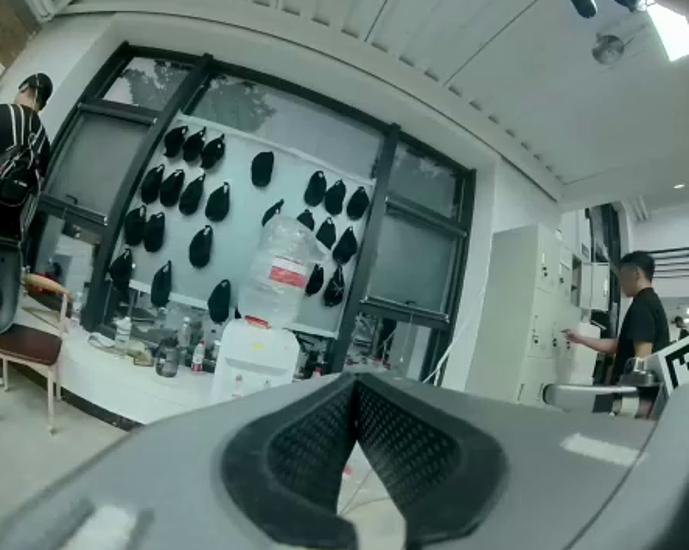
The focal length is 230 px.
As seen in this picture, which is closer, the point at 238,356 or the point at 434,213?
the point at 238,356

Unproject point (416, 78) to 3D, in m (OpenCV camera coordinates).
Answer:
(0.567, -1.566, 1.478)

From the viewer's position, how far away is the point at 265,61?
1.360 meters

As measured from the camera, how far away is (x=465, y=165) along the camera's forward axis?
80.47 inches

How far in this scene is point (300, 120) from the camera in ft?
5.386

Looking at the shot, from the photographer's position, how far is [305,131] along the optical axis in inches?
65.05

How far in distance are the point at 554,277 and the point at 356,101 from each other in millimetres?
2036

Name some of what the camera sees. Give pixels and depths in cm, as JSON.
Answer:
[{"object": "dispenser", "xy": [255, 355], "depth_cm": 84.8}]

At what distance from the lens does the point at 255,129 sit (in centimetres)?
153.8

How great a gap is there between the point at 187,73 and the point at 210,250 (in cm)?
156.1

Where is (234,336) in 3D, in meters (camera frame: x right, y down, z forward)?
(-0.412, 0.233, 0.827)

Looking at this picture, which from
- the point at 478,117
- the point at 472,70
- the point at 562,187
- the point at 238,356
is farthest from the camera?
the point at 562,187

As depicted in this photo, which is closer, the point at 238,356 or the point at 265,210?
the point at 238,356

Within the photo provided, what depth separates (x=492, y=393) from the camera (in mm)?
1359

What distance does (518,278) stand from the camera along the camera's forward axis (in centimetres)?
141.9

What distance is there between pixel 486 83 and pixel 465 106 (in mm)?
290

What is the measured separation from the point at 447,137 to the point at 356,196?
1015 mm

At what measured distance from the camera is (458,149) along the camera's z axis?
73.33 inches
